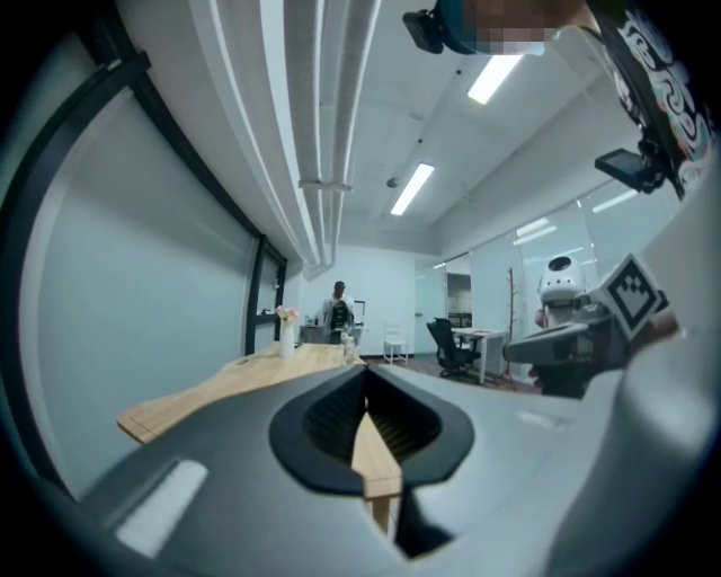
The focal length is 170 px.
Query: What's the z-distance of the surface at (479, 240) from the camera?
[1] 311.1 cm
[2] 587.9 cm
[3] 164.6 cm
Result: 1
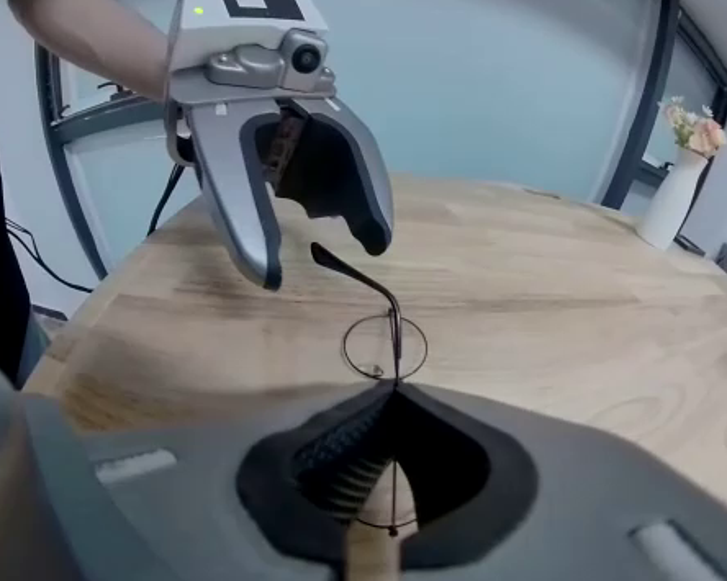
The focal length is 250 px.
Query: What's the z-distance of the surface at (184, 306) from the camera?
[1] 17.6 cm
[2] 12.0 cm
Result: 1
